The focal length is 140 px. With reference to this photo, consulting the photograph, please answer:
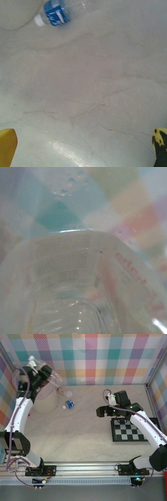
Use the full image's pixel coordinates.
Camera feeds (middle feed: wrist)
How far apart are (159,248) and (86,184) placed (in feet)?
1.288

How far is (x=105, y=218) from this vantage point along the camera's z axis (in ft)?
1.282

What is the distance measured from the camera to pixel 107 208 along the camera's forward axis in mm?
368

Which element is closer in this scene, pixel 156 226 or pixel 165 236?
pixel 156 226

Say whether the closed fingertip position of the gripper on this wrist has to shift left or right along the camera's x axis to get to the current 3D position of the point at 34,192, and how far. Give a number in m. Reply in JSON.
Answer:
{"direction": "left", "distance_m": 0.105}

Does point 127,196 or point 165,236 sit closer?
point 127,196

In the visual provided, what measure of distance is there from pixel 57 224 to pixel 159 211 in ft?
0.956

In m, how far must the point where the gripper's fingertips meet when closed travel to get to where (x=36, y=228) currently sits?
0.322

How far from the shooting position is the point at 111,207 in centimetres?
36.9

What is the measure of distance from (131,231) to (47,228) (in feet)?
0.872

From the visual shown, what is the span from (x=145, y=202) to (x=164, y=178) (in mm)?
62

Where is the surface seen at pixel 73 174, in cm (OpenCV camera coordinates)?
(-2.2, -16.2, 29.0)

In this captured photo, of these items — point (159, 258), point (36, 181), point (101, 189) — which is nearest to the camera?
point (36, 181)

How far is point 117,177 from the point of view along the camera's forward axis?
12.30 inches

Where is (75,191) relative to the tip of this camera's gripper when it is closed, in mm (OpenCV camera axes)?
(-11, -173, 227)

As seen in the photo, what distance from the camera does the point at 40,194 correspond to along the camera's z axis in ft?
1.010

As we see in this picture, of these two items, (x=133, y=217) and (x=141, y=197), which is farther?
(x=133, y=217)

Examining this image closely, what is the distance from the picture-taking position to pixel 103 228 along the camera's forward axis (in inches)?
16.48

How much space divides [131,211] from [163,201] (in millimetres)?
85

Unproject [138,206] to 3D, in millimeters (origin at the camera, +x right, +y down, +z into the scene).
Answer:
(147, -120, 379)

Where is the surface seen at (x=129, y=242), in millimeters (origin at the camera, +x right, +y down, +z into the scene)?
(159, -27, 486)

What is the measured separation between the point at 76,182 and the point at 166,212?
277mm

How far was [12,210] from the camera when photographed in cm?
32.1

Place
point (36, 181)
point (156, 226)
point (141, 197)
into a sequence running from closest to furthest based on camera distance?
point (36, 181) < point (141, 197) < point (156, 226)

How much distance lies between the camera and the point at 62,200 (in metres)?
0.329

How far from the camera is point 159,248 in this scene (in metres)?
0.537
